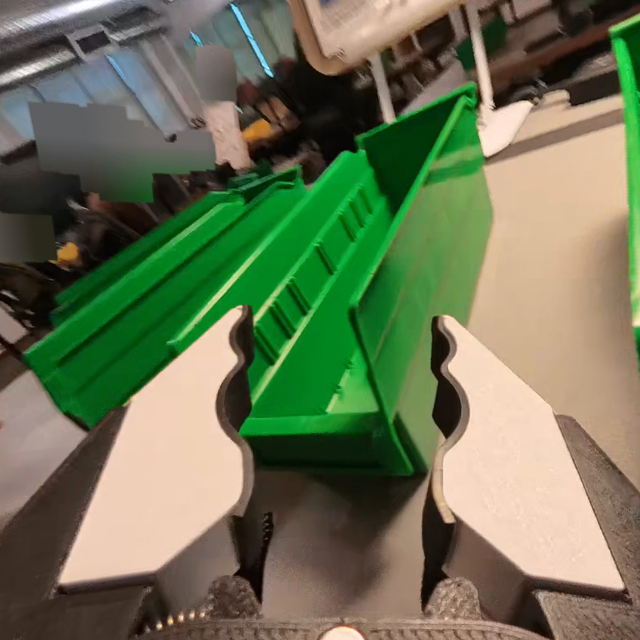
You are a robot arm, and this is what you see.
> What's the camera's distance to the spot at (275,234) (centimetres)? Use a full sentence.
Relative to the camera, the spot at (275,234) sits at a depth of 28.7 centimetres.
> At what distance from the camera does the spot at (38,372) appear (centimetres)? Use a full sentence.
From the lens, the spot at (38,372) is about 35.8 centimetres away.
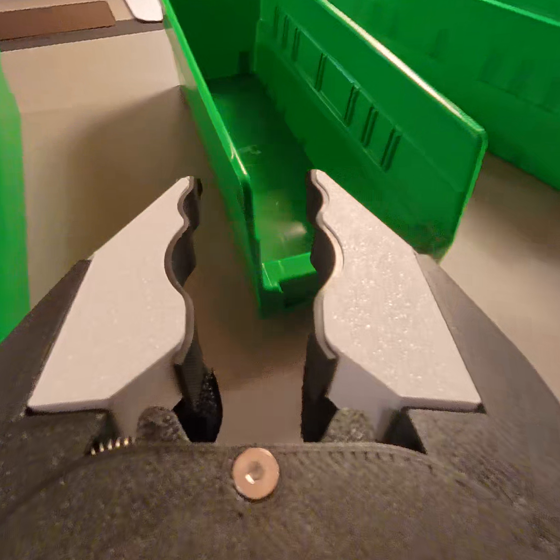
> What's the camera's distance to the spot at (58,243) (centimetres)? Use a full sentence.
Relative to the camera, the spot at (58,243) sits at a depth of 23.2 centimetres.
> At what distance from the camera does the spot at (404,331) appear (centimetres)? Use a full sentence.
From the lens, the spot at (404,331) is about 7.9 centimetres away.
